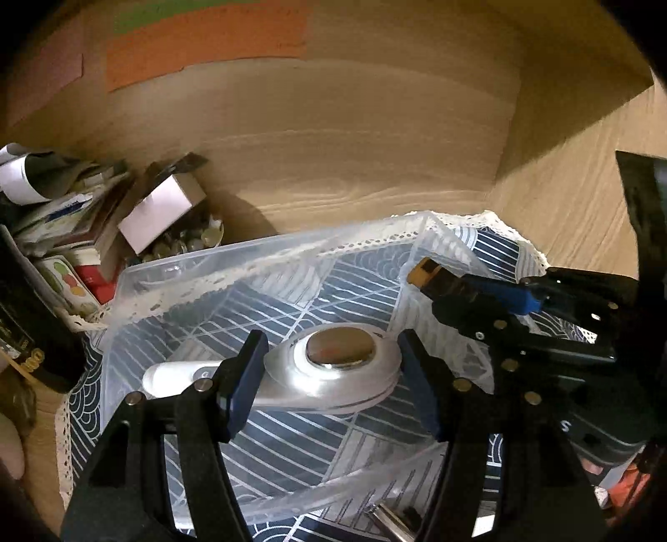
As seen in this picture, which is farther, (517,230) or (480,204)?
(480,204)

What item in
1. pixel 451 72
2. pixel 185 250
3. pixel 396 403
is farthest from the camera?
pixel 451 72

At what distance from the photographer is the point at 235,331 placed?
19.9 cm

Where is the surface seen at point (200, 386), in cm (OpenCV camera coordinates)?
(-4.5, 3.9, 7.2)

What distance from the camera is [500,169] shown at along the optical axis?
33.1cm

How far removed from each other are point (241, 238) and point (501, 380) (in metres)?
0.30

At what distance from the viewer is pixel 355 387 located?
94 mm

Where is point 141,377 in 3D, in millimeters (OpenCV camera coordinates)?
(-150, 84, 146)

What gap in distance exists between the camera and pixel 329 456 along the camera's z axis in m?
0.13

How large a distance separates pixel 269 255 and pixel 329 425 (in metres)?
0.14

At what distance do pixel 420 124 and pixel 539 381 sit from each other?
0.29 m

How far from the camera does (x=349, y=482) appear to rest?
12.1cm

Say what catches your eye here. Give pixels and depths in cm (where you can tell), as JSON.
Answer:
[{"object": "wooden back wall", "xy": [334, 138], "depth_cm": 25.2}, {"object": "blue-and-white patterned cloth", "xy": [496, 246], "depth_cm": 28.4}, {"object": "clear plastic bin", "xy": [267, 254]}]

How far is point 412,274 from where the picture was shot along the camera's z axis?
161mm

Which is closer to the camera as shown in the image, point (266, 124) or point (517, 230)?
point (266, 124)

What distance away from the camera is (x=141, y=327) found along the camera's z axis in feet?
0.56

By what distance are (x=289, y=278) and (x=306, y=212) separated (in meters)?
0.10

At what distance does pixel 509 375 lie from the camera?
78 millimetres
